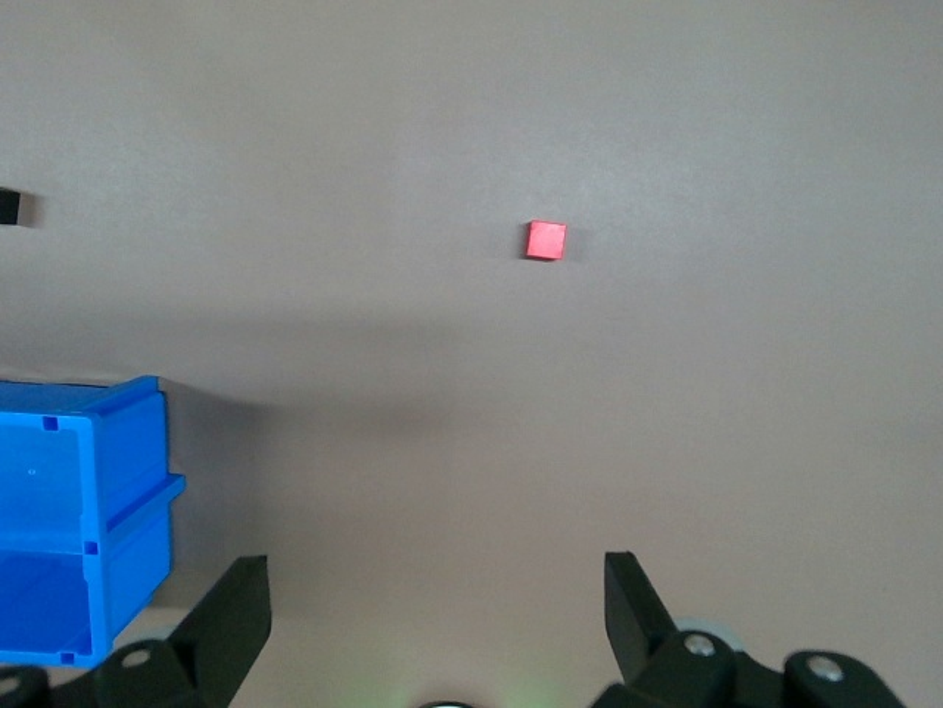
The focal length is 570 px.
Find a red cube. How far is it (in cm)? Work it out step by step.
Pixel: (545, 238)
Opposite edges: (525, 238), (565, 243)
Size in the image = sqrt((565 - 525)^2 + (243 - 238)^2) = 40 px
True size: about 3.9 cm
Distance = focal length * true size / size in the image = 570 * 3.9 / 40 = 55.6 cm
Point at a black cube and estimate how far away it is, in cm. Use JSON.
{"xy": [8, 207], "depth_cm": 58.8}
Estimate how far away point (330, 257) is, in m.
0.603
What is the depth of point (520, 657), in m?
0.683
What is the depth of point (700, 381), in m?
0.615
